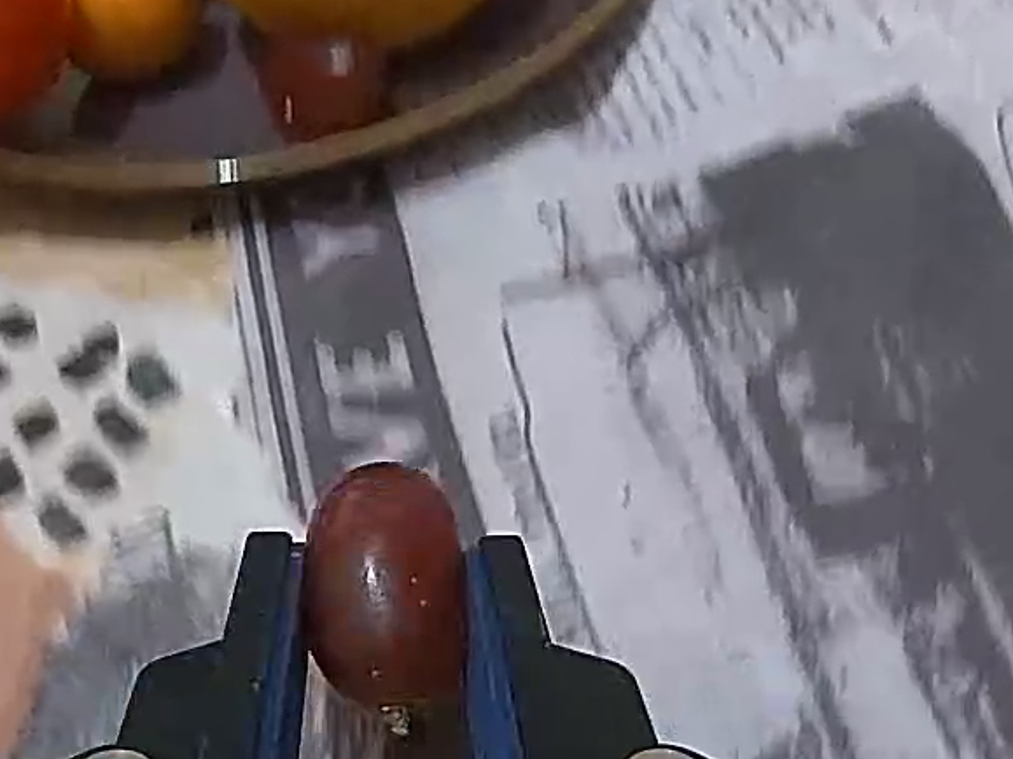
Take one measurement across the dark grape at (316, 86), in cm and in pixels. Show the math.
Real size ≈ 2.4 cm
Edge pixels: (261, 86), (387, 86)
Size in pixels = 387 - 261 = 126 px
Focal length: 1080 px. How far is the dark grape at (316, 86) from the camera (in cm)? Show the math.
Distance from the camera = focal length · real size / size in pixels = 1080 · 2.4 / 126 = 20.6 cm
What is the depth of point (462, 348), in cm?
18.3
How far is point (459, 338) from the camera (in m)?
0.184
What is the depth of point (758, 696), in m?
0.141
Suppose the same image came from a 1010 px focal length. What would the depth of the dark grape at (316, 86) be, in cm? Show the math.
Distance from the camera = focal length · real size / size in pixels = 1010 · 2.4 / 126 = 19.2 cm
